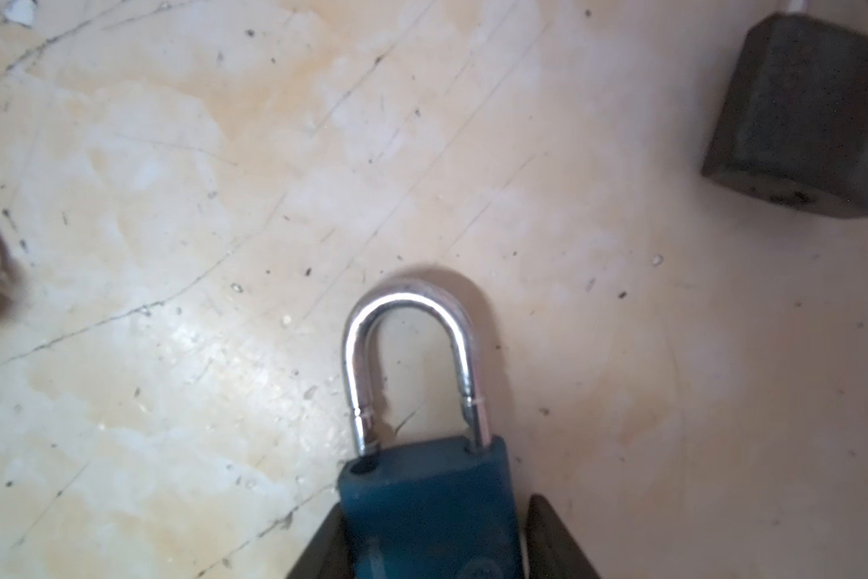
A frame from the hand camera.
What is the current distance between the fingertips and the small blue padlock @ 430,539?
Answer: 1.2 cm
